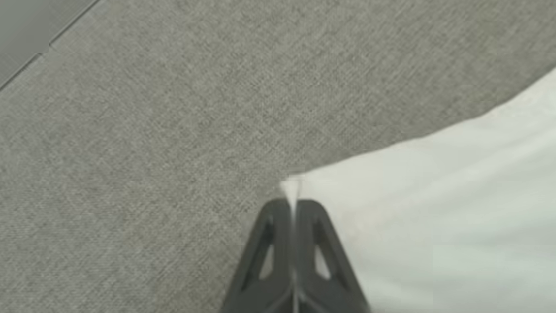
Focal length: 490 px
<question>At what distance from the camera does the surface at column 124, row 56 appear? Give it in cm.</question>
<answer>18.4 cm</answer>
<question>How far away from the viewer does the surface at column 83, row 174 sit? Give it in cm.</question>
<answer>17.0 cm</answer>
<question>Which one's further back, the surface at column 525, row 16 or the surface at column 508, row 257?</question>
<answer>The surface at column 525, row 16</answer>
<question>Which one is more distant from the lens: the surface at column 382, row 140 or the surface at column 4, row 144?</question>
<answer>The surface at column 4, row 144</answer>
<question>Please report the distance between the lens and the surface at column 18, row 276. Give it in cm.</question>
<answer>16.1 cm</answer>
<question>How much is the distance from the surface at column 382, row 140 to the surface at column 124, row 56? Give it in cm.</question>
<answer>10.0 cm</answer>
